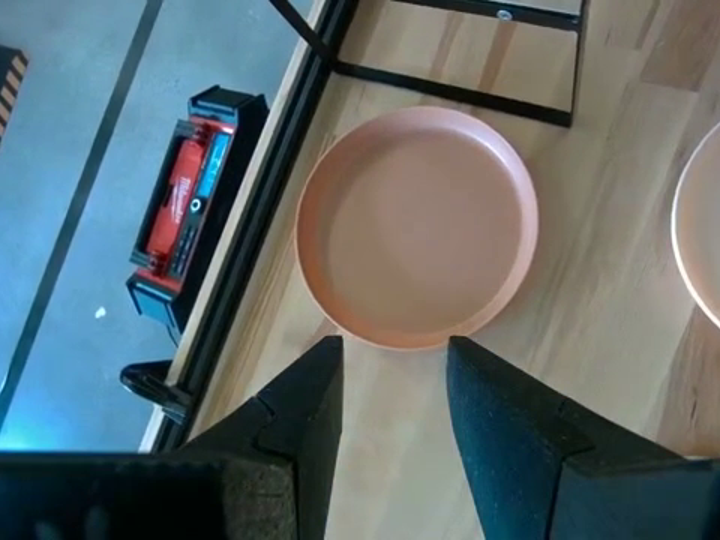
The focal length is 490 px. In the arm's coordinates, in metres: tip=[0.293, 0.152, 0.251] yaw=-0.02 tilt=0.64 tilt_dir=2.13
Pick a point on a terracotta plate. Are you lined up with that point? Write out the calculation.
Terracotta plate: pixel (416, 231)
Going straight down, the gripper lands at: (511, 360)
Gap right in the picture: about -0.066 m
Gap up in the picture: about 0.101 m
Picture right, in the arm's axes = (cos(yaw), sin(yaw)) = (cos(-0.02), sin(-0.02)) = (1.000, -0.020)
Picture up, in the arm's axes = (-sin(yaw), cos(yaw)) = (0.020, 1.000)
Move = gap right * picture right + gap up * picture up = -0.066 * (1.000, -0.020) + 0.101 * (0.020, 1.000) = (-0.064, 0.102) m
Target = tip + move = (0.293, 0.152) + (-0.064, 0.102) = (0.229, 0.254) m
Length of the move = sqrt((-0.064)^2 + 0.102^2) = 0.120 m
Lined up (within 0.02 m)? 0.120 >= 0.02, so no
